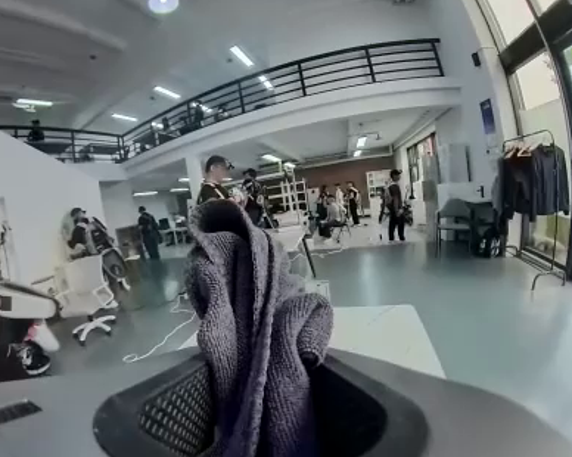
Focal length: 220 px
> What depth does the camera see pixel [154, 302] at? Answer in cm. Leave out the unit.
255.2
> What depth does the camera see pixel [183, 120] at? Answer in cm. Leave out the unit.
442.0
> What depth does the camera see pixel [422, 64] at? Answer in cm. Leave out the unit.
330.3
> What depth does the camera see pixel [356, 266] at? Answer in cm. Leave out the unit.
324.8
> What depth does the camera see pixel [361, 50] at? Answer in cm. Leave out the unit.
342.7
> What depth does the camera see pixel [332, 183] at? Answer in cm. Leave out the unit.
626.8
